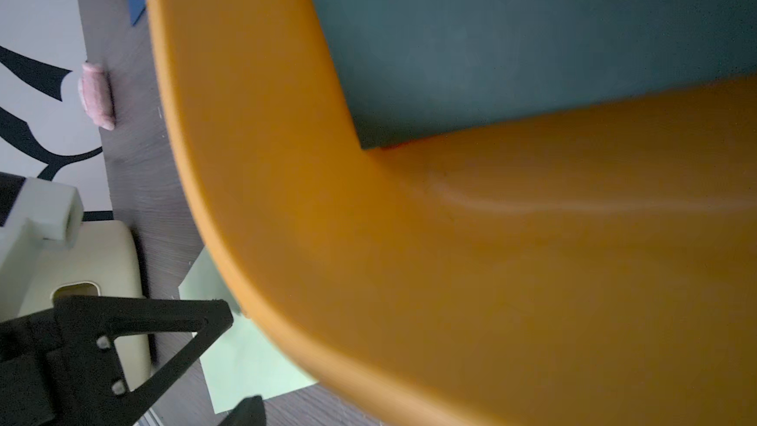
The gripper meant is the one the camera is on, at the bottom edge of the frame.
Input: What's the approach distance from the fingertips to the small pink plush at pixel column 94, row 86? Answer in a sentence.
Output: The approach depth from the fingertips to the small pink plush at pixel column 94, row 86 is about 30.2 cm.
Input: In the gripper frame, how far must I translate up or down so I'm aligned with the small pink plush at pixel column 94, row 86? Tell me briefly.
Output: Shift 9.0 cm up.
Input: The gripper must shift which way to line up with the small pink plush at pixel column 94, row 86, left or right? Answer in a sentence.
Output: The side of the gripper that the small pink plush at pixel column 94, row 86 is on is the left.
